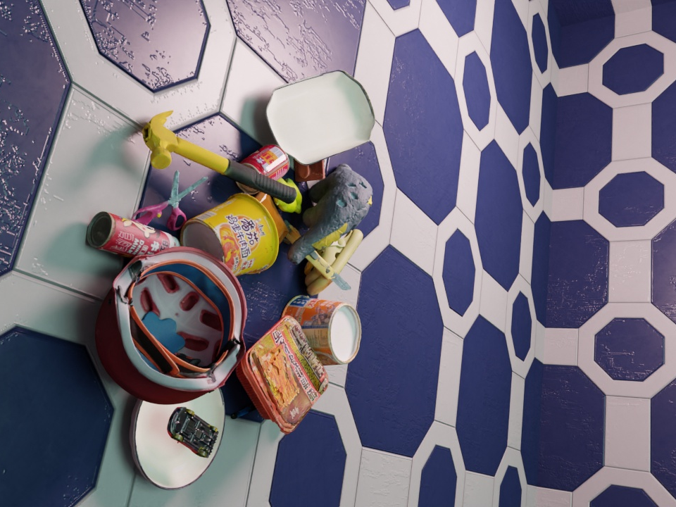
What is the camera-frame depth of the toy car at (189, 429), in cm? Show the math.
Edge pixels: (170, 416), (213, 446)
True span across the line of sight ≈ 8.0 cm
Apparent span = √((213 - 170)² + (446 - 416)²) = 52 px
Focal length ≈ 650 px
Depth = focal length × true span / apparent span = 650 × 8.0 / 52 = 100.0 cm
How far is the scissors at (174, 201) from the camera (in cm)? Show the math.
Edge pixels: (132, 218), (207, 177)
True span across the line of sight ≈ 13.2 cm
Apparent span = √((207 - 132)² + (218 - 177)²) = 85 px
Depth = focal length × true span / apparent span = 650 × 13.2 / 85 = 100.9 cm
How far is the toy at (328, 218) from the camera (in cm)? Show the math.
Edge pixels: (288, 253), (371, 186)
True span across the line of sight ≈ 21.6 cm
Apparent span = √((371 - 288)² + (253 - 186)²) = 107 px
Depth = focal length × true span / apparent span = 650 × 21.6 / 107 = 131.2 cm
